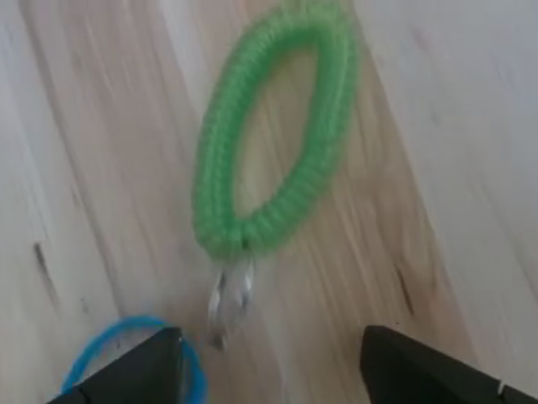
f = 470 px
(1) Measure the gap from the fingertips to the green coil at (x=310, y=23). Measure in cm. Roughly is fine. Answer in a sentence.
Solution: Measured from the fingertips, the green coil at (x=310, y=23) is 7 cm away.
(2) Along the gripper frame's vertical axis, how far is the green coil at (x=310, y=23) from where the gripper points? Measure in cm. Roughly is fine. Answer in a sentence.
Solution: The TCP, moving up or down in the tool frame to center on the green coil at (x=310, y=23), needs to go 7 cm up.
